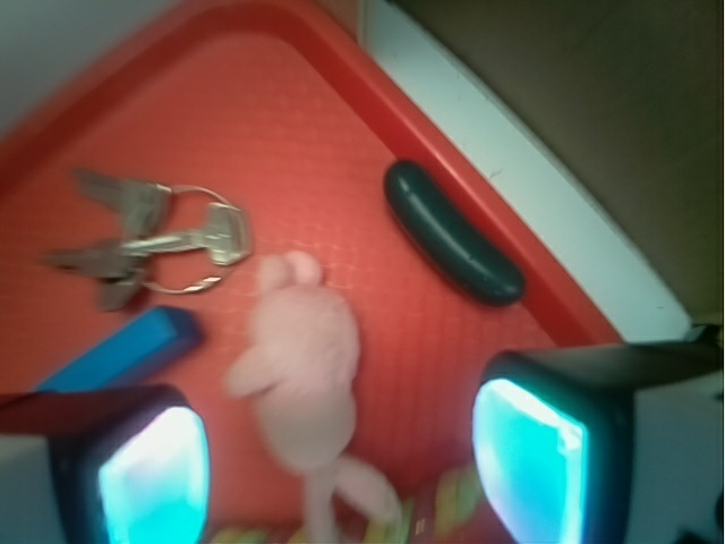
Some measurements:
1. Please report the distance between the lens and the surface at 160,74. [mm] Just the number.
181
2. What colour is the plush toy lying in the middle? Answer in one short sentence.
The plush toy is pale pink.
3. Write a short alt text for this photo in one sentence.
A robot gripper hovers over a tray holding keys, a soft toy and a few other objects.
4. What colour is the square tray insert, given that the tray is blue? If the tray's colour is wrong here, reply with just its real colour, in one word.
Red
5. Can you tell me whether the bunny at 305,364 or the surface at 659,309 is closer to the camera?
bunny at 305,364
